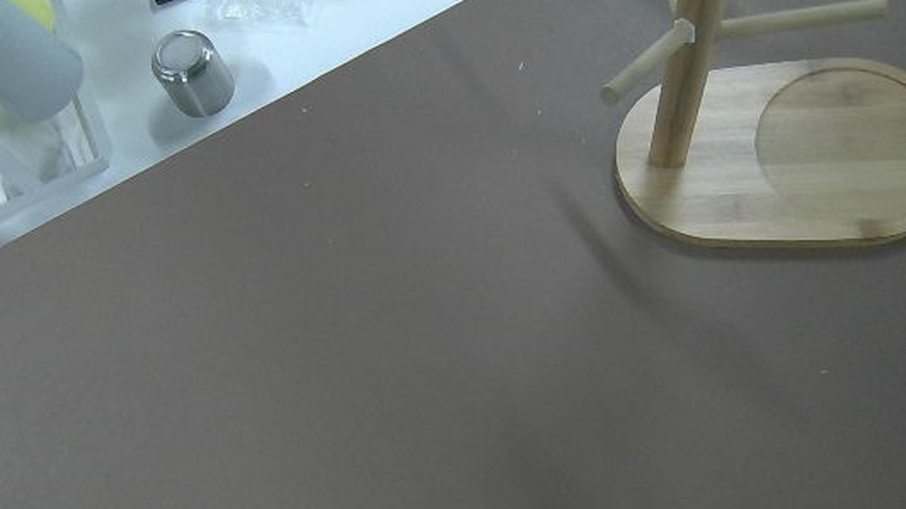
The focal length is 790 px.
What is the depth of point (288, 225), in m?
0.552
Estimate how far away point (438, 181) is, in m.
0.550
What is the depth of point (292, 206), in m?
0.557
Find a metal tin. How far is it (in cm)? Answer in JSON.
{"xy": [193, 72], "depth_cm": 67.4}
